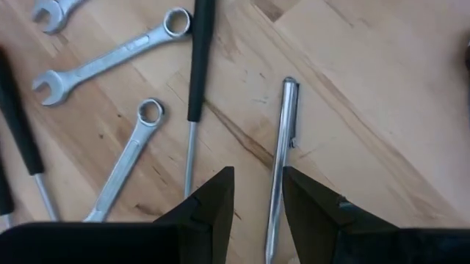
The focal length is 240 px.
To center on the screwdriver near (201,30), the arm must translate left.
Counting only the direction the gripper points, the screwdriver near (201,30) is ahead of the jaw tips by 7.1 centimeters.
